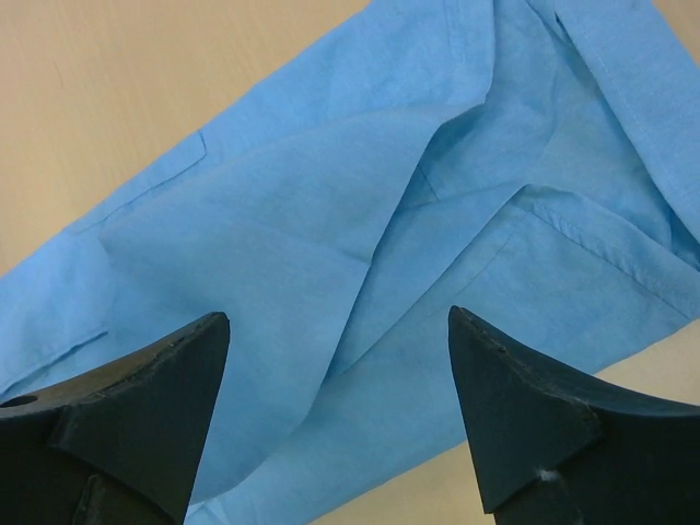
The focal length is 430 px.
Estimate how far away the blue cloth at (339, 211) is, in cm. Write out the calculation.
Actual size: about 24.0 cm
Endpoints: (270, 78), (458, 442)
Apparent size = sqrt((458 - 270)^2 + (442 - 78)^2) = 410 px
Distance = focal length * actual size / apparent size = 430 * 24.0 / 410 = 25.2 cm
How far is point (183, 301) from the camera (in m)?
0.26
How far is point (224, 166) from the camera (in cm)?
24.3
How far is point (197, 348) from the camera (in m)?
0.12
